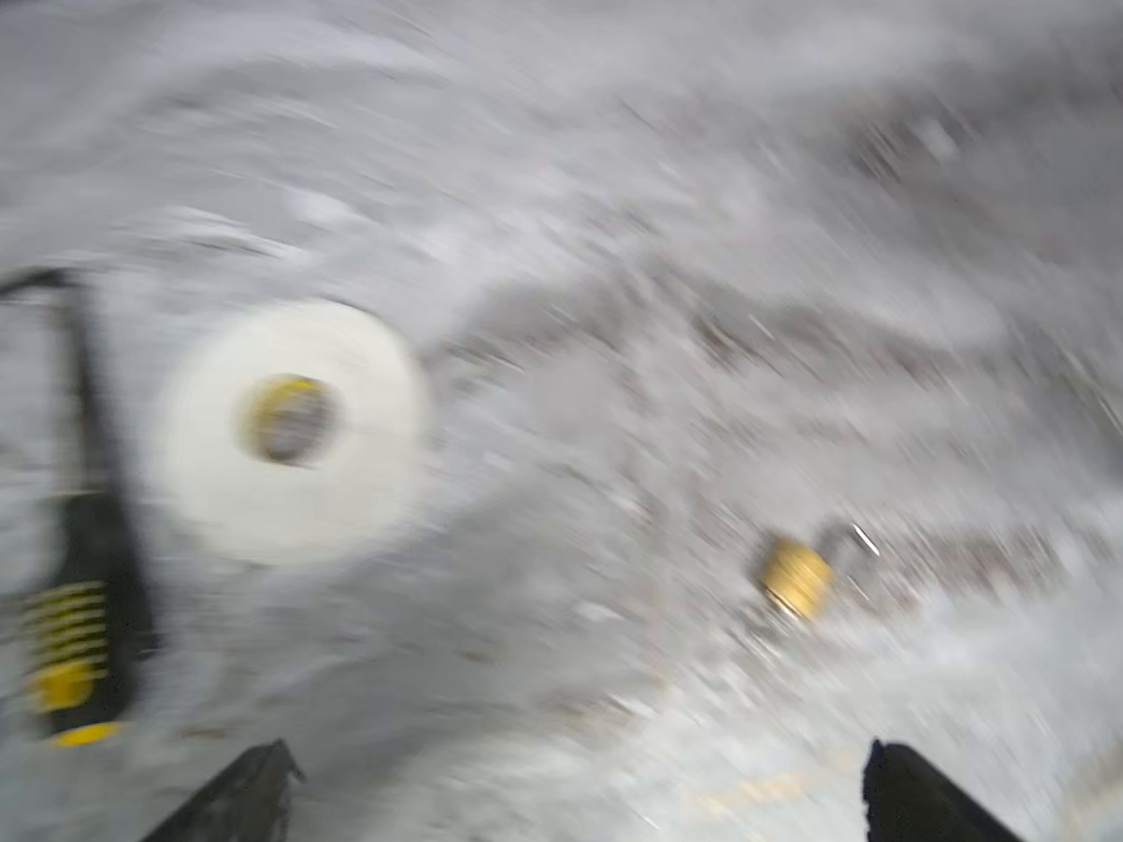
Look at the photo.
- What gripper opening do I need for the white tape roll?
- 12 centimetres
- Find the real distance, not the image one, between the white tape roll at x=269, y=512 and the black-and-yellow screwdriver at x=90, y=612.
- 7 centimetres
